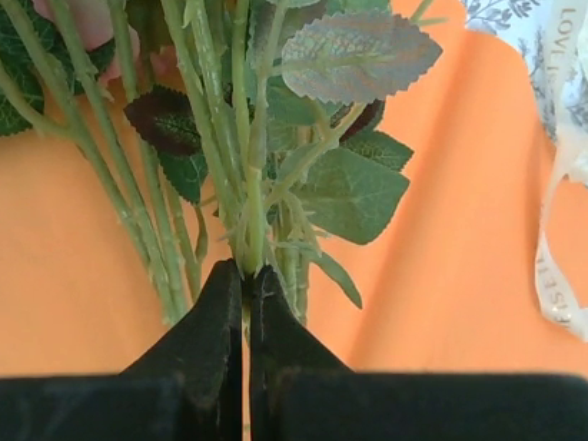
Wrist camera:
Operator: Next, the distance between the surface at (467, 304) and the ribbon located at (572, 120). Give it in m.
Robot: Just about 0.167 metres.
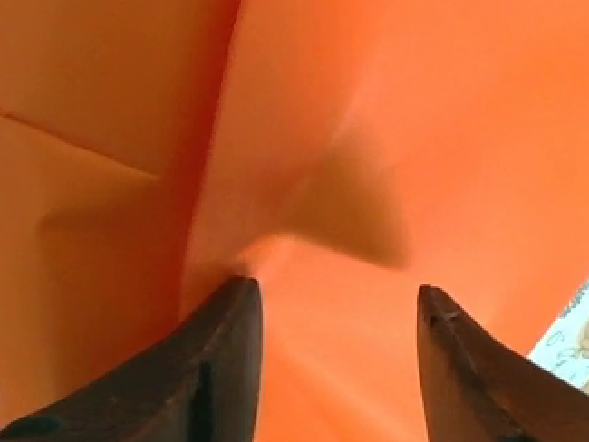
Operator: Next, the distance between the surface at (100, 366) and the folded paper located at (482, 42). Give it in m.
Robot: Just about 0.106 metres.
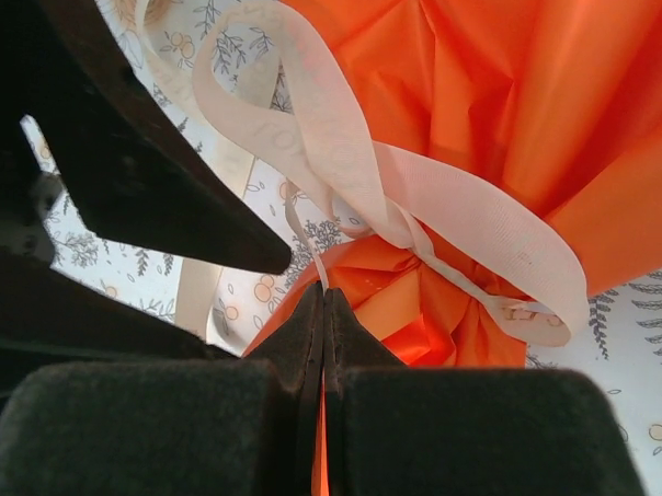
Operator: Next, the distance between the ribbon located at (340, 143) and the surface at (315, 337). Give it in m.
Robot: Just about 0.081 metres.
